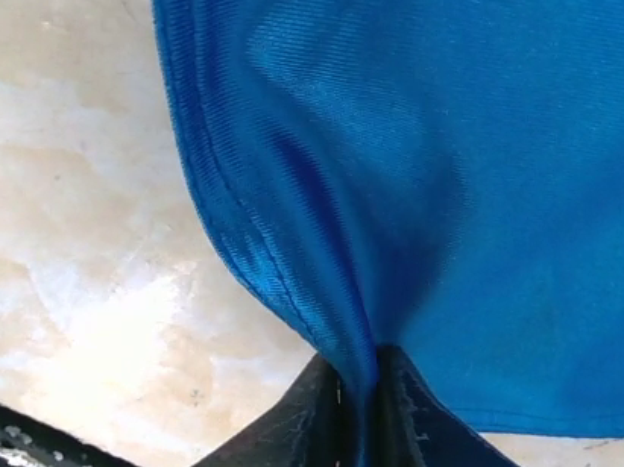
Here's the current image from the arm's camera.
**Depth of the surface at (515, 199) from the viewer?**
120 mm

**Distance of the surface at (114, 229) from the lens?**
127 mm

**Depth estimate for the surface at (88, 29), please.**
105 mm

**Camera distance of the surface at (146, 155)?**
118 mm

